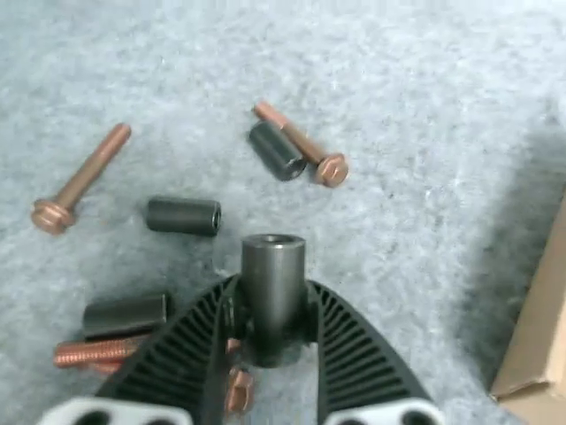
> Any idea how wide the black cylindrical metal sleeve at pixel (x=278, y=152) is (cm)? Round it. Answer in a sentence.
The real-world width of the black cylindrical metal sleeve at pixel (x=278, y=152) is close to 2 centimeters.
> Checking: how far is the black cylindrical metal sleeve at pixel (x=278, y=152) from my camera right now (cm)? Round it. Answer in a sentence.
The black cylindrical metal sleeve at pixel (x=278, y=152) appears at a camera distance of 21 centimeters.
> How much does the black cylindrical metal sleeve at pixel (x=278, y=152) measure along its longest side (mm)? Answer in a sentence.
In real life, the black cylindrical metal sleeve at pixel (x=278, y=152) is about 38 millimeters long.
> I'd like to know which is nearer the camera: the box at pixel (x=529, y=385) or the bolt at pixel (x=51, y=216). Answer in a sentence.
Of the bolt at pixel (x=51, y=216) and the box at pixel (x=529, y=385), the one nearer the lens is the box.
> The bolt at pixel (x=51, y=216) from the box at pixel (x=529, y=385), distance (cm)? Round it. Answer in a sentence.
As the crow flies, the bolt at pixel (x=51, y=216) to the box at pixel (x=529, y=385) is 21 centimeters.
